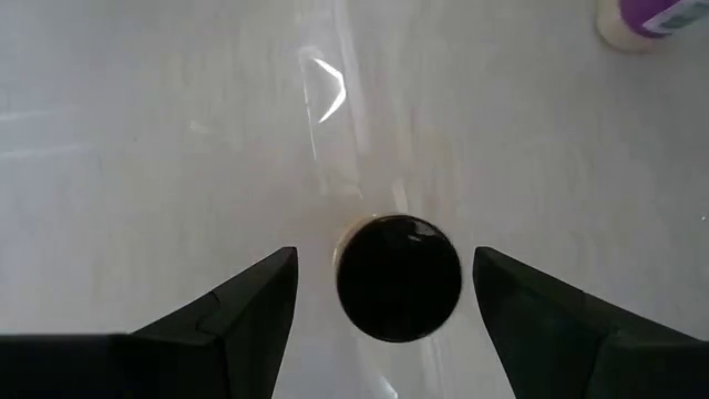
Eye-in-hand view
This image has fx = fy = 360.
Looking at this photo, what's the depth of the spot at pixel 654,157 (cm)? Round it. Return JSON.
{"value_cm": 25}
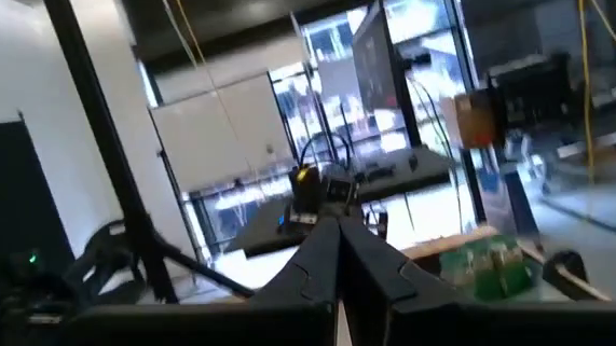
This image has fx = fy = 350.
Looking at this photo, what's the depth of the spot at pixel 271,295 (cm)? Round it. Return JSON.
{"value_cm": 6}
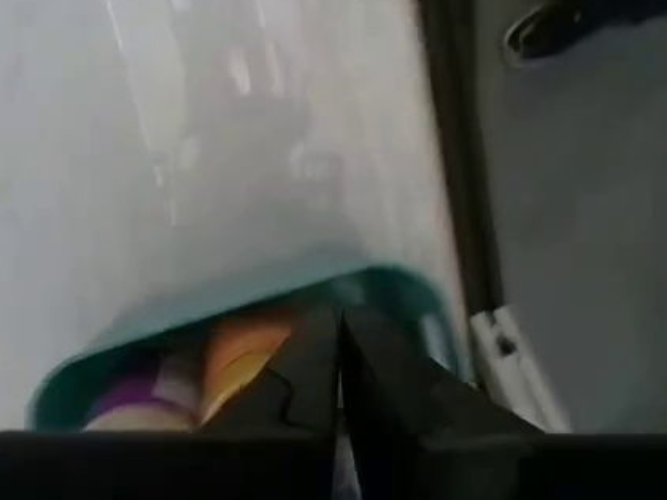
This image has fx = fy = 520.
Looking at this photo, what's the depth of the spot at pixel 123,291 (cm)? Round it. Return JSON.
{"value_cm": 23}
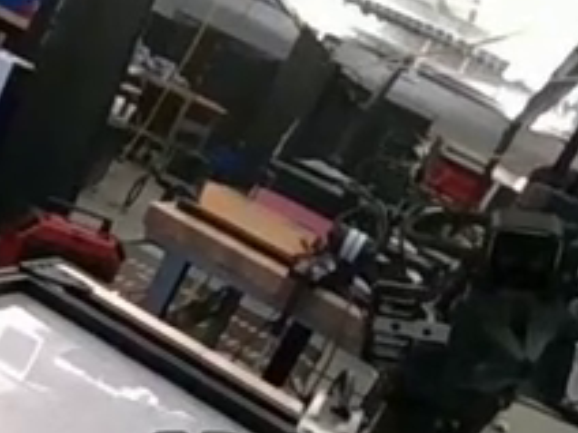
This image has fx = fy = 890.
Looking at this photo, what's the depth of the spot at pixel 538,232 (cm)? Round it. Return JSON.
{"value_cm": 61}
